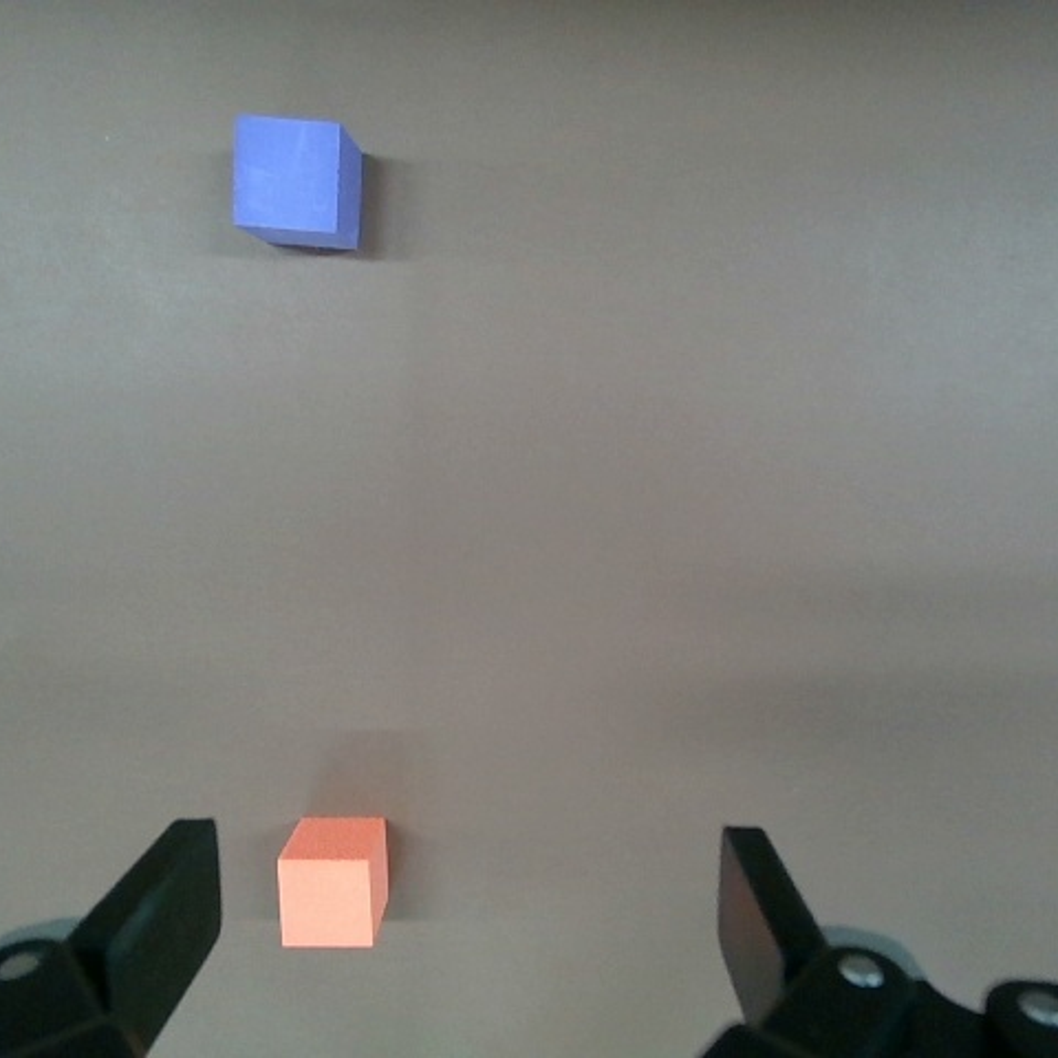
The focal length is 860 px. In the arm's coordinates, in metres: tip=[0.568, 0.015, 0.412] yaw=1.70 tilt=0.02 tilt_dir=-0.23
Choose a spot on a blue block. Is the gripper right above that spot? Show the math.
Blue block: at (296, 164)
Where the gripper would land: (517, 536)
Offset right in the image ≈ -0.120 m
Offset up in the image ≈ 0.224 m
Image right, in the arm's axes = (cos(yaw), sin(yaw)) = (cos(1.70), sin(1.70)) = (-0.129, 0.992)
Image up, in the arm's axes = (-sin(yaw), cos(yaw)) = (-0.992, -0.129)
Move = offset right × image right + offset up × image up = -0.120 × (-0.129, 0.992) + 0.224 × (-0.992, -0.129) = (-0.207, -0.148) m
Goal = tip + move = (0.568, 0.015) + (-0.207, -0.148) = (0.361, -0.133) m
Length of the move = √((-0.207)² + (-0.148)²) = 0.254 m
Lined up (within 0.02 m)? 0.254 ≥ 0.02, so no
